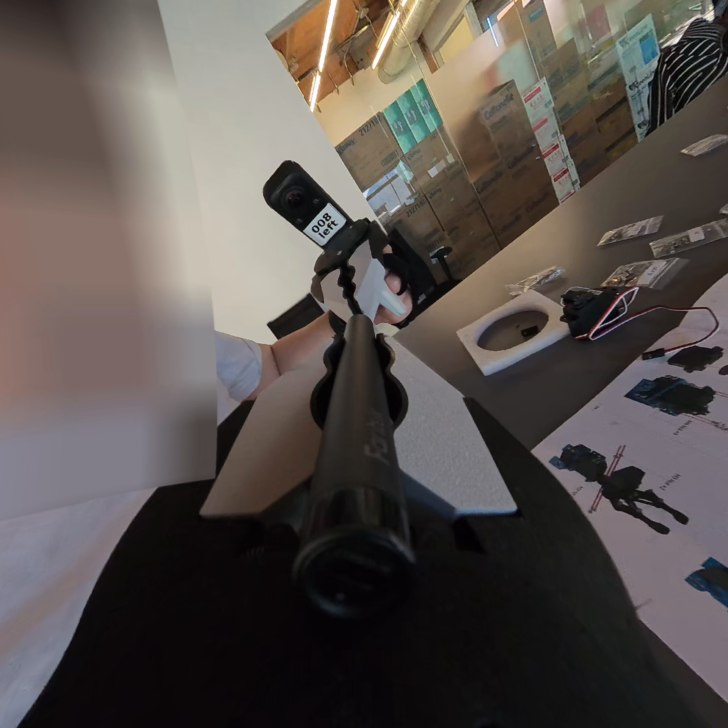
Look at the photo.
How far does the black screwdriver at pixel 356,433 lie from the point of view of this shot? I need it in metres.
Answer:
Depth: 0.062 m.
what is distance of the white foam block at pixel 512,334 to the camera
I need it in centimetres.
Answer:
Approximately 39.6 cm.
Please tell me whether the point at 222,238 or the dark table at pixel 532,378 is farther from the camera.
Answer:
My answer is the point at 222,238.
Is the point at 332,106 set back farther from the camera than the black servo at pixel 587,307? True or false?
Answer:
True
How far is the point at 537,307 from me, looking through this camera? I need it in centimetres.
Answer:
It's roughly 39.5 cm from the lens.
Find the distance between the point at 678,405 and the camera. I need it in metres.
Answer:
Approximately 0.221 m.
